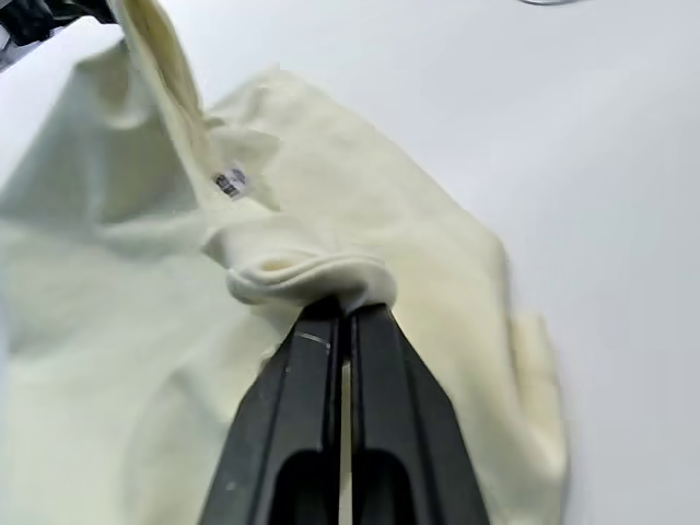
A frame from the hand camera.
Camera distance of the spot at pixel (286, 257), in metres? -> 0.08 meters, roughly.
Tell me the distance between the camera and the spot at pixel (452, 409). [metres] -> Around 0.06 meters.
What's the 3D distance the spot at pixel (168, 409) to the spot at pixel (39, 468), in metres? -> ~0.07 meters
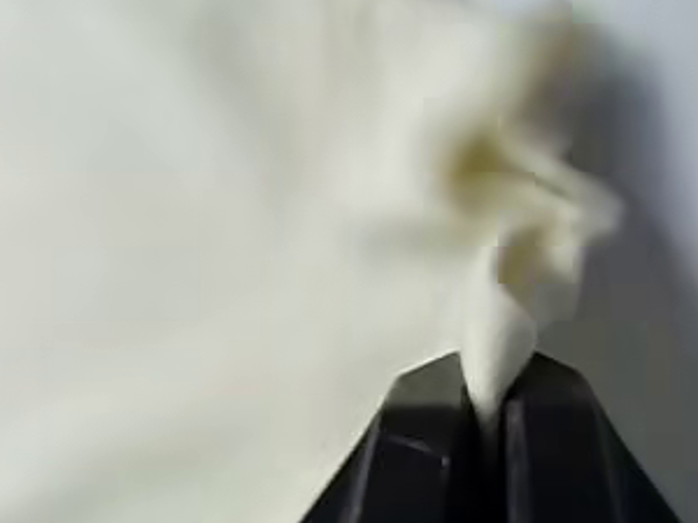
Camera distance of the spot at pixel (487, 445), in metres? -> 0.07 meters, roughly.
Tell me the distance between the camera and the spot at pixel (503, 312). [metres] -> Around 0.08 meters.
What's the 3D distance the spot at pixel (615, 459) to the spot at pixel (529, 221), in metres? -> ~0.05 meters
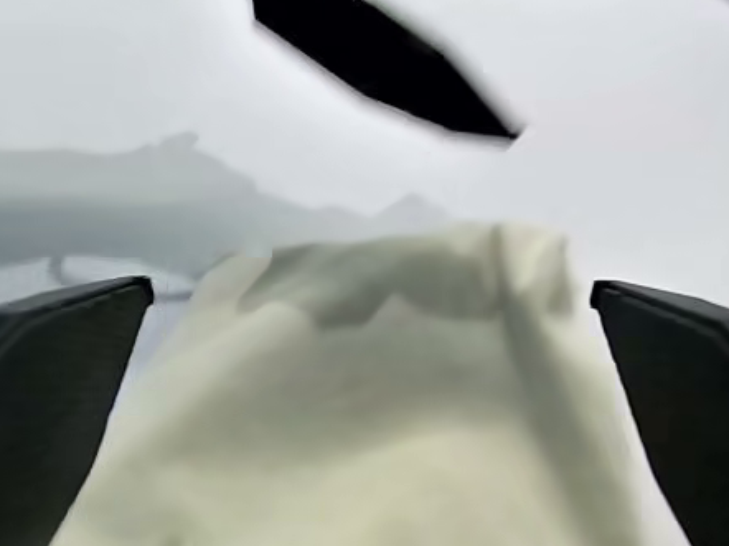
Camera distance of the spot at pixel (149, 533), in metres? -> 0.14 meters, roughly.
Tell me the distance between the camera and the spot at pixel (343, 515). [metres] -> Around 0.15 meters.
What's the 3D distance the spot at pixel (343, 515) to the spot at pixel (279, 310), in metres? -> ~0.07 meters
